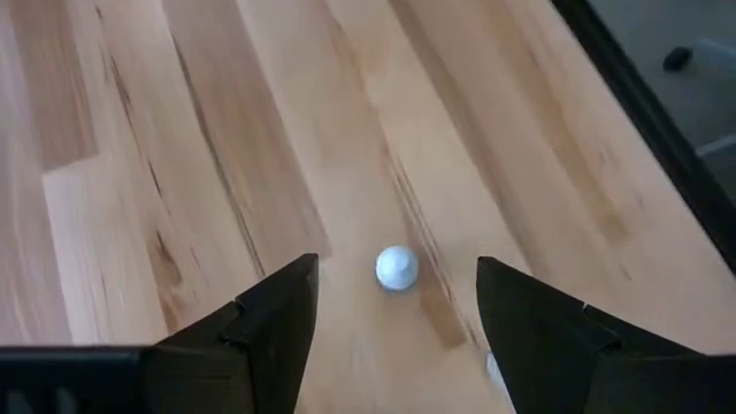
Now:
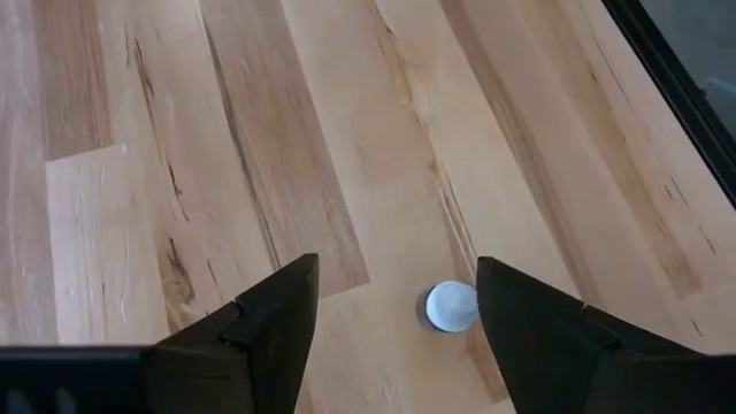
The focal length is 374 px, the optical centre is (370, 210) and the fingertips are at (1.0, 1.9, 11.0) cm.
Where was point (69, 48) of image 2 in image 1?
[52, 70]
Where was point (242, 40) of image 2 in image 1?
[207, 50]
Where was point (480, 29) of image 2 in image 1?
[424, 18]
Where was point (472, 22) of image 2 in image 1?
[416, 12]
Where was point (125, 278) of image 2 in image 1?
[121, 270]
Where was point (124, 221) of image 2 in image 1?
[115, 221]
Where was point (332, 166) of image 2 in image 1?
[295, 155]
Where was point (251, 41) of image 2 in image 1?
[215, 49]
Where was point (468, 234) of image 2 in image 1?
[419, 206]
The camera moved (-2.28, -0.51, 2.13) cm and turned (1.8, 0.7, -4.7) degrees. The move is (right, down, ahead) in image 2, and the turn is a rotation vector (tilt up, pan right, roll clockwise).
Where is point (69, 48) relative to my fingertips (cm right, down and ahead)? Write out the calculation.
In image 1: (52, 70)
Lens distortion: small
Corrected for the turn = (52, 70) rotated by (-1.8, -0.7, 4.7) degrees = (60, 56)
Shift in x = 60 - 69 = -9 px, too small to triangulate
Depth ≈ 19.8 cm
Right of the camera ≈ -16.2 cm
Down from the camera ≈ -8.7 cm
Offset = (right, down, depth) - fingertips = (-16.2, -8.7, 19.8) - (1.0, 1.9, 11.0) = (-17.2, -10.6, 8.8) cm
Between the fingers? no
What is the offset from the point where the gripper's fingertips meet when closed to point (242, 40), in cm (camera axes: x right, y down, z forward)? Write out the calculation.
In image 1: (207, 50)
Lens distortion: small
Corrected for the turn = (207, 50) rotated by (-1.8, -0.7, 4.7) degrees = (217, 50)
Shift in x = 217 - 242 = -25 px
Pixels from centre = 217 - 370 = -153 px
Depth = (focal length · move right - pixels from centre · move ahead) / shift = (374 · (-2.28) - (-153) · 2.13) / (-25) = (-852.72 - (-325.89)) / (-25) = -526.83 / (-25) = 21.1 cm
Right of the camera = (x - centre x) · depth / focal length = (242 - 370) · 21.1 / 374 = -7.2 cm
Down from the camera = (y - centre y) · depth / focal length = (40 - 210) · 21.1 / 374 = -9.6 cm
Offset = (right, down, depth) - fingertips = (-7.2, -9.6, 21.1) - (1.0, 1.9, 11.0) = (-8.2, -11.5, 10.1) cm
Between the fingers? no
